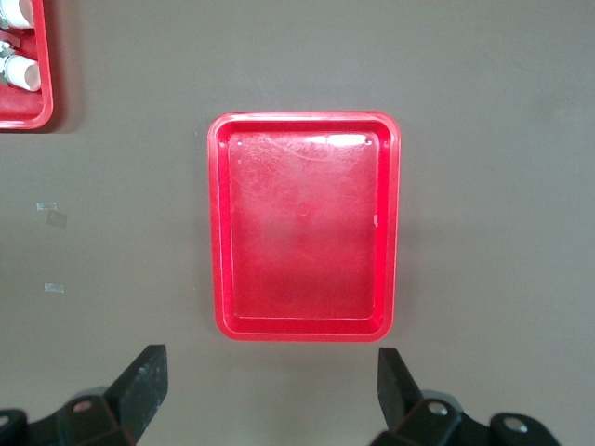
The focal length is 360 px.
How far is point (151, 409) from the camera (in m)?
0.134
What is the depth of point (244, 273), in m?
0.555
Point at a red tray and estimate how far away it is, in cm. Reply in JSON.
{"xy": [304, 183], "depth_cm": 52.9}
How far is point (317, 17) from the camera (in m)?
0.491
